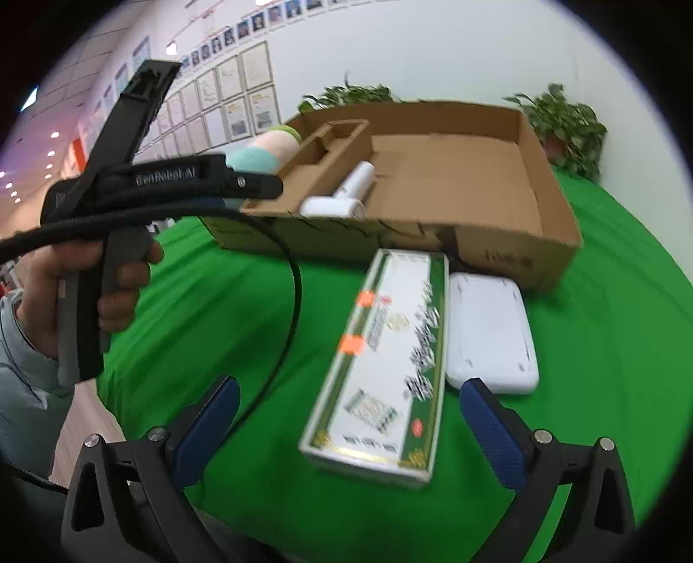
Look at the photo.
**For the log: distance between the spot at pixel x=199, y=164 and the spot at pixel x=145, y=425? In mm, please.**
204

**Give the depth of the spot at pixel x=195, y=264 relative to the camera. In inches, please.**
13.0

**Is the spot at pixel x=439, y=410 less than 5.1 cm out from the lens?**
no

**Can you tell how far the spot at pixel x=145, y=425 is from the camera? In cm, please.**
15.6

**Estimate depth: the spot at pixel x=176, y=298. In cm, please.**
27.0

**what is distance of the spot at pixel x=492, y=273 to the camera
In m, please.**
0.214

